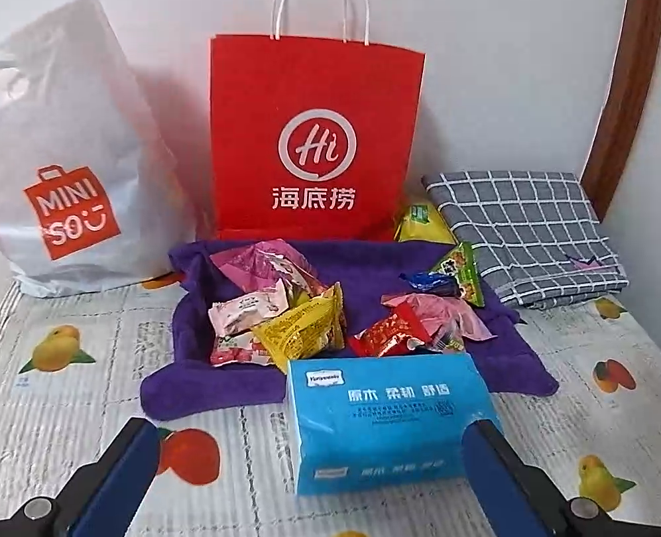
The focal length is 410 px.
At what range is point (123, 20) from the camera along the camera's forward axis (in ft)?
1.242

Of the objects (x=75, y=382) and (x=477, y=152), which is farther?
(x=477, y=152)

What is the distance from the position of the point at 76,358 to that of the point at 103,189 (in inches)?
6.75

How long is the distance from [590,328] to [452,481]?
338 mm

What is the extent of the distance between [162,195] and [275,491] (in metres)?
0.313

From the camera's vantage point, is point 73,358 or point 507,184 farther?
point 507,184

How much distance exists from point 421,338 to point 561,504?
29.8cm

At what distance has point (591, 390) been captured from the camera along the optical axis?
38.0 cm

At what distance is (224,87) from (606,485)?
1.754 feet

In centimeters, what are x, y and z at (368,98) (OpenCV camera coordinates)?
(4.2, -18.4, 41.2)

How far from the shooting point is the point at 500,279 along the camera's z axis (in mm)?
477

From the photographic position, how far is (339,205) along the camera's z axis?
479mm

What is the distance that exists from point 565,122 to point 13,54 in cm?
78.7

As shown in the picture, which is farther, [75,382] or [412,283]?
[412,283]

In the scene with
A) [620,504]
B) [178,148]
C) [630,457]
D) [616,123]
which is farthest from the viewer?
[616,123]

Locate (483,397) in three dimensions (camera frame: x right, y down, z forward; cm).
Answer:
(11.9, 9.6, 28.7)

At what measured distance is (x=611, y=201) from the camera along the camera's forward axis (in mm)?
672

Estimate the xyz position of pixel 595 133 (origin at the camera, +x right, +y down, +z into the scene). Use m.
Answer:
(0.515, -0.276, 0.642)

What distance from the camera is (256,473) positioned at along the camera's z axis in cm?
27.6

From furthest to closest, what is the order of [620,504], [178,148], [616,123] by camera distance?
[616,123] → [178,148] → [620,504]

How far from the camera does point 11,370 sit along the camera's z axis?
1.012 ft

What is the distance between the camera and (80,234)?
14.58 inches

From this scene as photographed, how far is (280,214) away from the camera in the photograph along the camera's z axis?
47.4 centimetres
